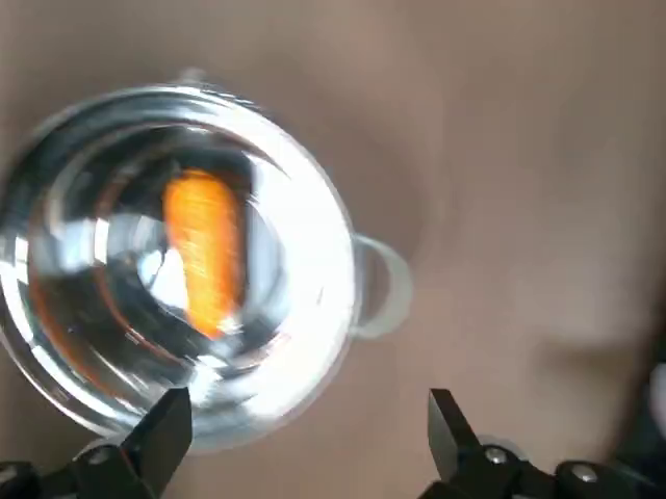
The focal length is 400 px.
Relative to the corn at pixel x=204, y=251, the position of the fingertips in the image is lower.
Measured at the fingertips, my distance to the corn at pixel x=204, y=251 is 20.1 cm.
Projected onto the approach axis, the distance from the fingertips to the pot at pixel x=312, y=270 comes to 19.4 cm.
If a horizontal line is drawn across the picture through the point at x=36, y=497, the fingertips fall above it.
